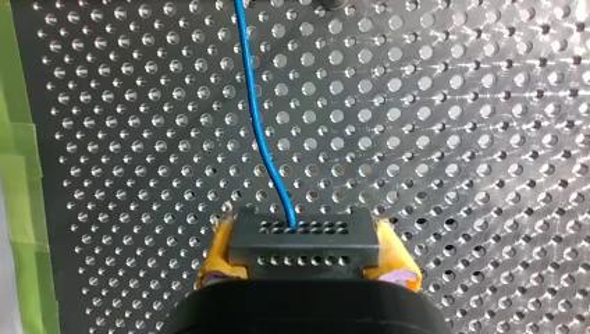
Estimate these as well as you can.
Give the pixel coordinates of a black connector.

(x=304, y=242)

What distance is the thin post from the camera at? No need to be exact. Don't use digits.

Can't see any thin post.

